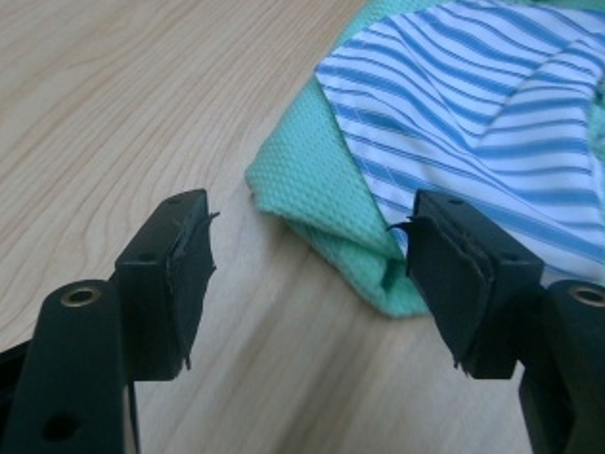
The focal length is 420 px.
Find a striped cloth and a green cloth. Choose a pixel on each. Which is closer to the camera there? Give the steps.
Striped cloth: at (468, 87), depth ≈ 15.6 cm
Green cloth: at (305, 181), depth ≈ 11.9 cm
Depths: 11.9 < 15.6
Closer to the camera: green cloth
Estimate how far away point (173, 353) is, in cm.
7.8
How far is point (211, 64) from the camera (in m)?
0.19
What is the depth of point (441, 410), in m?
0.12
